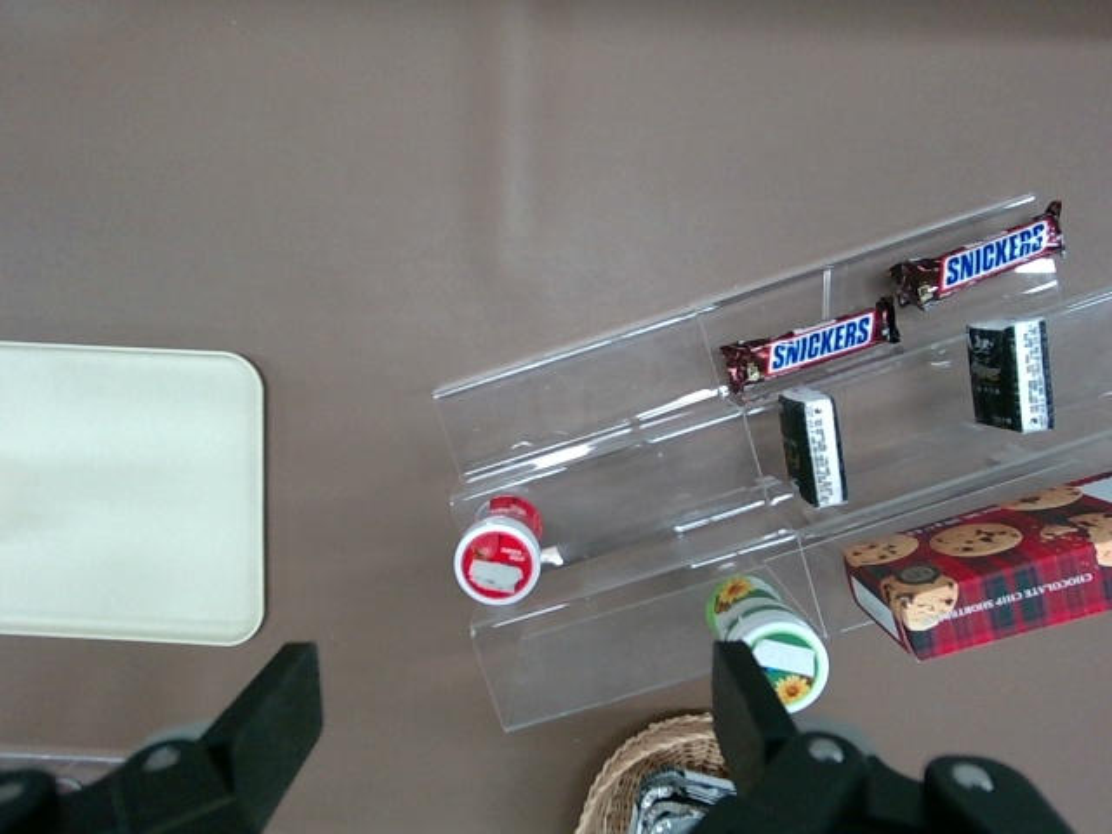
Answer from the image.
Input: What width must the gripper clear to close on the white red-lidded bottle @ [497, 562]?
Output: 5.1 centimetres
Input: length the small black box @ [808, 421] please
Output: 7.7 centimetres
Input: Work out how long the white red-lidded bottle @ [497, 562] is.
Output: 7.5 centimetres
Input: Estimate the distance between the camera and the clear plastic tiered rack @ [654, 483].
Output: 59.1 centimetres
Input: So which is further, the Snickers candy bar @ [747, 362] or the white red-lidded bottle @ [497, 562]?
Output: the Snickers candy bar
